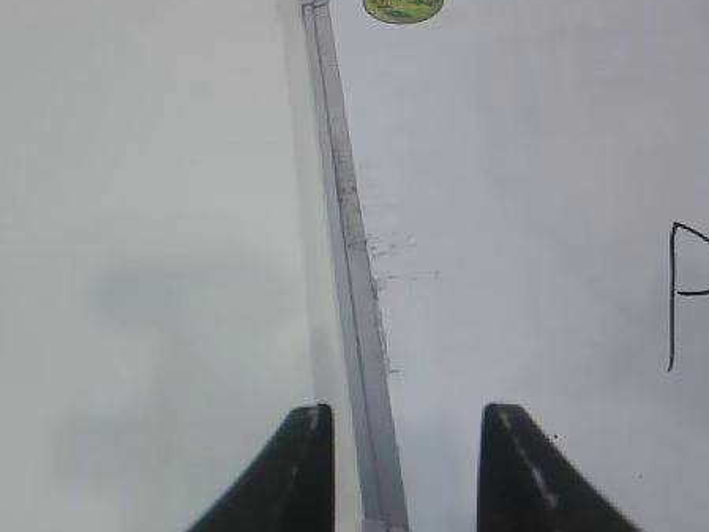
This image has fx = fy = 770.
Which is farther away in this picture, the white counter @ <93, 220> or pixel <240, 464>? Use a full sentence.
Of the pair the white counter @ <93, 220> and pixel <240, 464>, the one farther out is the white counter @ <93, 220>.
Which is farther away in this picture, pixel <401, 414> or pixel <518, 490>? Use a full sentence.
Of the pair pixel <401, 414> and pixel <518, 490>, the one farther out is pixel <401, 414>.
Which is farther away in this picture, pixel <616, 248> or pixel <517, 425>? Use a full sentence.
Of the pair pixel <616, 248> and pixel <517, 425>, the one farther out is pixel <616, 248>.
Pixel <562, 229>: less than 0.6 meters from camera?
yes
